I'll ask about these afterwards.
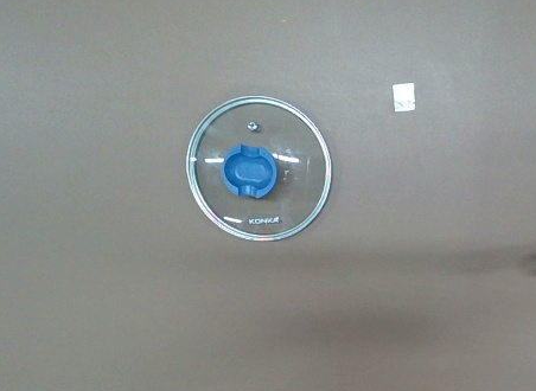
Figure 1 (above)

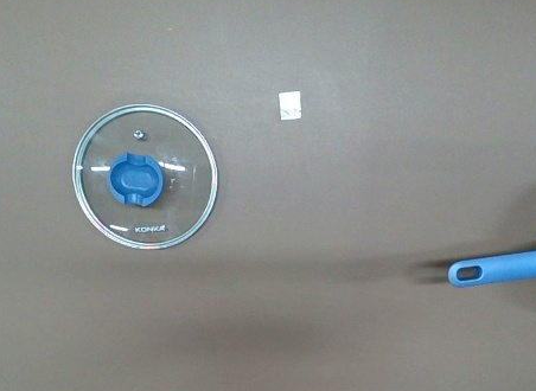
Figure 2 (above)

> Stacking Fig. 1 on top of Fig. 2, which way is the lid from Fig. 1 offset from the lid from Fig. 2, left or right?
right
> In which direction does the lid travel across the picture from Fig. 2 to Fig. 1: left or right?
right
